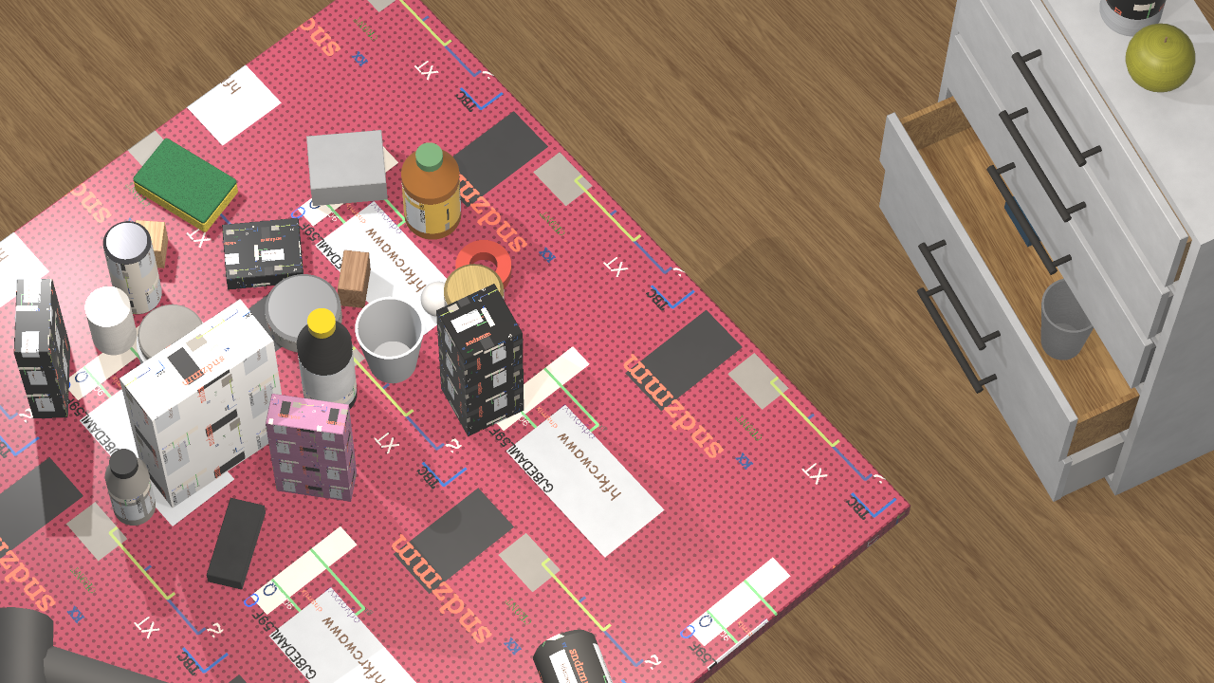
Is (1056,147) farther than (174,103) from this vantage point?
No

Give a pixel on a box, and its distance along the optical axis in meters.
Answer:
(203, 402), 4.004 meters

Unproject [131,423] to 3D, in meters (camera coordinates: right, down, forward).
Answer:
(-0.511, 0.088, 4.074)

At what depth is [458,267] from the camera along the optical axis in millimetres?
4166

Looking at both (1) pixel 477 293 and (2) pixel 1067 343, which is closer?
(1) pixel 477 293

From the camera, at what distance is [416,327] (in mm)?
4197

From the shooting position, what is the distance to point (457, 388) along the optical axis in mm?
4137

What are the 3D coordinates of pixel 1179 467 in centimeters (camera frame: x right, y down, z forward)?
(78.0, 17.1, 516.7)

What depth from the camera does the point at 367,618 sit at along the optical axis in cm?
411.4

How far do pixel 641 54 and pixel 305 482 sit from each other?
4.788ft

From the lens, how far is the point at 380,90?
4.396 meters

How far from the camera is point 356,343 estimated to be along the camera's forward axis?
425.6 cm

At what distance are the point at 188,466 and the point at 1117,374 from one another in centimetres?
147.3

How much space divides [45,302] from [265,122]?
1.370 feet

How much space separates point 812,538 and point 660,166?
1289mm

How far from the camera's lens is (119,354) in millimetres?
4247

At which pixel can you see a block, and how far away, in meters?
(236,544), 4.126 meters

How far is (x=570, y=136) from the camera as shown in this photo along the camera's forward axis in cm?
537.5

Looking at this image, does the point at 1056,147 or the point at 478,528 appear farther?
the point at 1056,147
